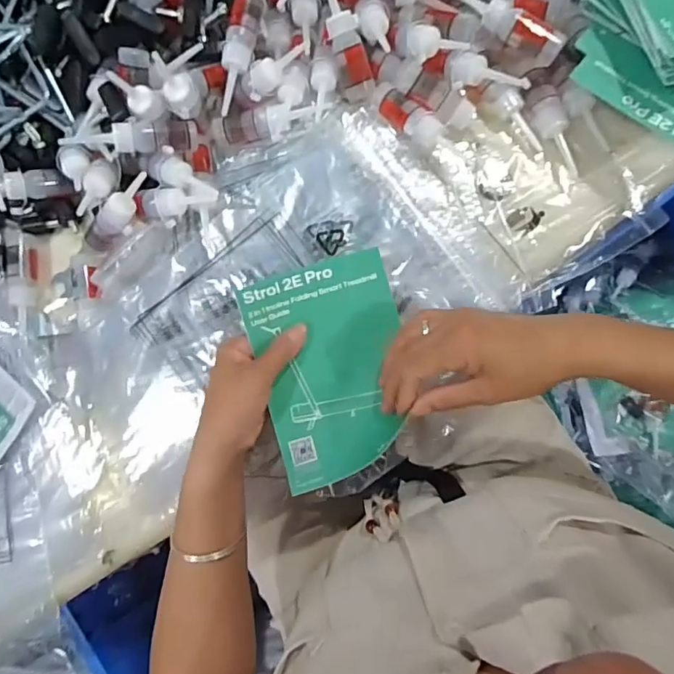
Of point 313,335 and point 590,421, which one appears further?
point 590,421

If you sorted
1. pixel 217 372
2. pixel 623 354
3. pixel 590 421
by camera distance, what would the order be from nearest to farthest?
pixel 623 354
pixel 217 372
pixel 590 421

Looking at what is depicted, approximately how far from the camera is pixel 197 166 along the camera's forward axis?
48.5 cm

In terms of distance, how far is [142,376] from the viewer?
1.603ft

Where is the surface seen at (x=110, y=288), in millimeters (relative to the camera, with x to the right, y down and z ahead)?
(-203, -43, 470)

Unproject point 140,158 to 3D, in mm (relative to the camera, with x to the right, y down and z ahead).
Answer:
(-175, -159, 467)

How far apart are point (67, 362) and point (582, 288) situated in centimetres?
82.7

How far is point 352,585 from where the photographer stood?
1.087 feet

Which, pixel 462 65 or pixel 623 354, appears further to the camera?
pixel 462 65

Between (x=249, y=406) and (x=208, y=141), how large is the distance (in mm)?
254

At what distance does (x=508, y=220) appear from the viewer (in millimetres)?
473

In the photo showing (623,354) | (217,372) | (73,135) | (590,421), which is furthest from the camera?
(590,421)

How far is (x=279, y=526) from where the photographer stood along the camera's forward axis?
573 millimetres

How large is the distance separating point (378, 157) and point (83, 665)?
866 mm

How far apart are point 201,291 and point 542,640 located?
0.38m

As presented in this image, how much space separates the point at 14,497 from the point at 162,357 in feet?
0.63

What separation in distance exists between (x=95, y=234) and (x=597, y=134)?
0.45 m

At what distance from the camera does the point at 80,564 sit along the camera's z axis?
486 mm

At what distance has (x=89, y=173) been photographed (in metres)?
0.46

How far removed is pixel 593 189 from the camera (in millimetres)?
467

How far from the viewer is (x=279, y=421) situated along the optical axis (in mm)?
435

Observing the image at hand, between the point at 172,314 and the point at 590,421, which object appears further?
the point at 590,421

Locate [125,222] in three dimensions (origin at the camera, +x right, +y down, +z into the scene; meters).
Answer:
(-0.187, -0.101, 0.462)
